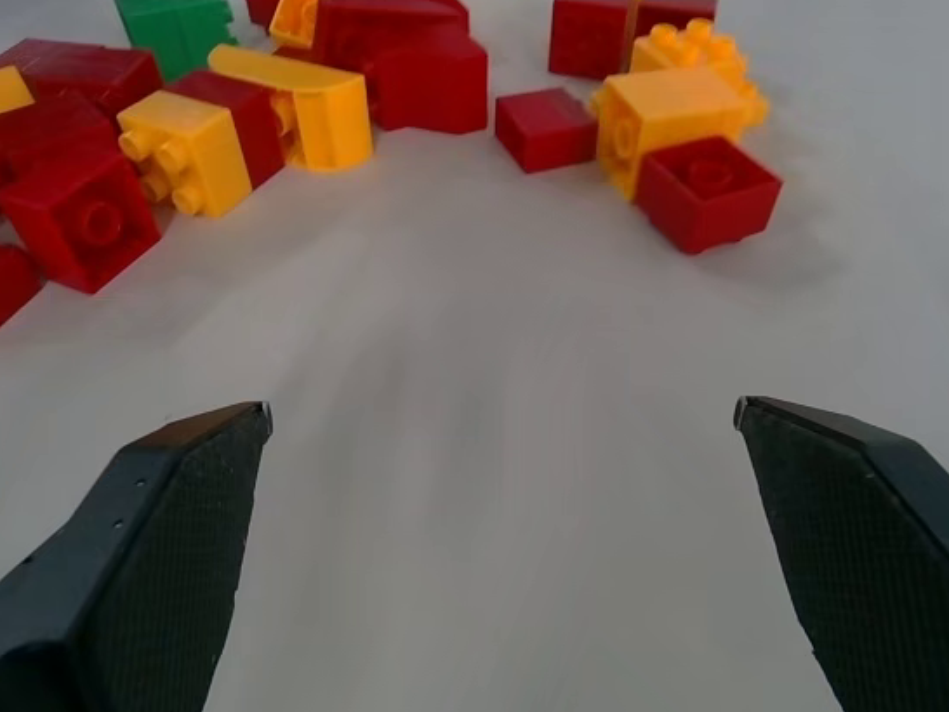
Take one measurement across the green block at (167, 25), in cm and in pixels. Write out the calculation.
True span ≈ 4.0 cm
Edges: (131, 40), (226, 2)
Span in the image = sqrt((226 - 131)^2 + (40 - 2)^2) = 102 px
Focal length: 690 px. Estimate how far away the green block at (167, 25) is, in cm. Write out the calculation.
Depth = focal length * true span / span in the image = 690 * 4.0 / 102 = 27.1 cm
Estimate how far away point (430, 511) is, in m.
0.15
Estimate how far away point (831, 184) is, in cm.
24.6
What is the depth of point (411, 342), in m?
0.19
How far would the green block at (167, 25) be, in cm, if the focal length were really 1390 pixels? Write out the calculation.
Depth = focal length * true span / span in the image = 1390 * 4.0 / 102 = 54.5 cm
